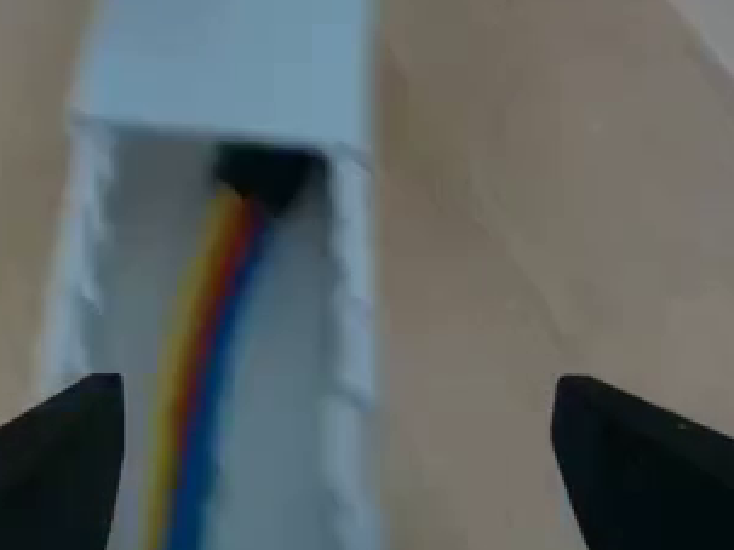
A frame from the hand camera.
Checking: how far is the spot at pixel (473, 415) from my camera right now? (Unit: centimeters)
Approx. 17.1 cm
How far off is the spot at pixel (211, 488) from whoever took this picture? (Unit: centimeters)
Approx. 15.4 cm
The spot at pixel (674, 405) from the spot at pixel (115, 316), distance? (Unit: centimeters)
Approx. 12.4 cm
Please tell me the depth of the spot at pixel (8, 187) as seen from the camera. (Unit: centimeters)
Approx. 17.5 cm
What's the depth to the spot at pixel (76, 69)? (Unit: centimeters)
Approx. 19.3 cm
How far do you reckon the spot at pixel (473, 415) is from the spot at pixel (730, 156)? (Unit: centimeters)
Approx. 10.4 cm
